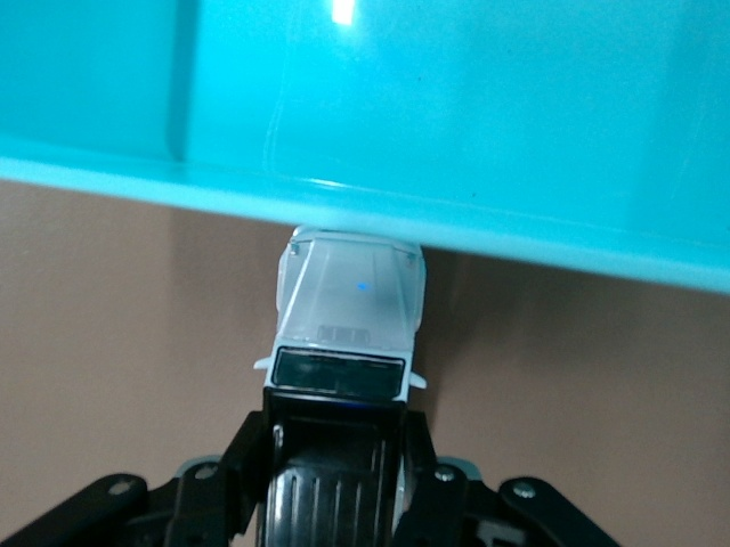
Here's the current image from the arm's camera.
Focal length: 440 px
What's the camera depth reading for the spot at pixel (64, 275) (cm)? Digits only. 19.3
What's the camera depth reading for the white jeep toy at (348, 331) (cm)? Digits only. 14.4
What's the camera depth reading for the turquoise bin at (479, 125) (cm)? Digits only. 17.3
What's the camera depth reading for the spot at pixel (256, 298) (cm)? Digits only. 18.8
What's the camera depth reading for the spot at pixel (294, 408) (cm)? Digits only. 13.5
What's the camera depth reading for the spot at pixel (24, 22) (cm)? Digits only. 16.7
